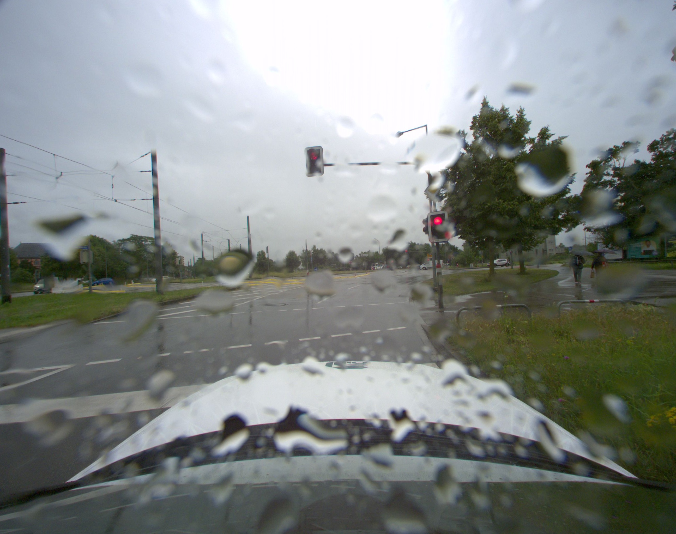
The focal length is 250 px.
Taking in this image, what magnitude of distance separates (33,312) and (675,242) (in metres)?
54.9

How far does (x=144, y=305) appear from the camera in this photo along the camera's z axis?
9.75 m

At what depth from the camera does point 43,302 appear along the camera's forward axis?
1522 centimetres

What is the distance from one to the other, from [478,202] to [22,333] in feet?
62.6

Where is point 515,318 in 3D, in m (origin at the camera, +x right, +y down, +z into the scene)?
(3.37, 1.01, 4.92)

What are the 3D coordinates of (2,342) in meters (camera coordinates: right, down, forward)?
(-7.49, 1.68, 5.58)

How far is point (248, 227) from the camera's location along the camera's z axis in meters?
35.0

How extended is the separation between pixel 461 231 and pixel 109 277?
8735cm

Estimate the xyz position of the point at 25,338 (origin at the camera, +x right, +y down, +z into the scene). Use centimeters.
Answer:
(-747, 170, 597)

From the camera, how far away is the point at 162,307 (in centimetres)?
1029

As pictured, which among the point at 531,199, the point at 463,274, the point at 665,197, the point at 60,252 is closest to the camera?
the point at 531,199

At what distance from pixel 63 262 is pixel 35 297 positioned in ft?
161

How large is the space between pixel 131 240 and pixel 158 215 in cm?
7426

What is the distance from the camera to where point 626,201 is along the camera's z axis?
36.7 meters

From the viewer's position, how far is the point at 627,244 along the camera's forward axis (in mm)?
34280

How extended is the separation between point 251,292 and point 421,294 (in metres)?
9.89

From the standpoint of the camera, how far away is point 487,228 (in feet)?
57.5

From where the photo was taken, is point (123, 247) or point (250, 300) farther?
point (123, 247)

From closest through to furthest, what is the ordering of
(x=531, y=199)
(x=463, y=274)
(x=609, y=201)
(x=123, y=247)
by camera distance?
(x=531, y=199), (x=463, y=274), (x=609, y=201), (x=123, y=247)

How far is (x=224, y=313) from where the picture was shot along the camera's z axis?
8377 mm

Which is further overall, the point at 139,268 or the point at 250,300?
the point at 139,268

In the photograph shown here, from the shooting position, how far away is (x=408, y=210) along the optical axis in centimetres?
868

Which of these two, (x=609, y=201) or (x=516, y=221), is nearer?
(x=516, y=221)
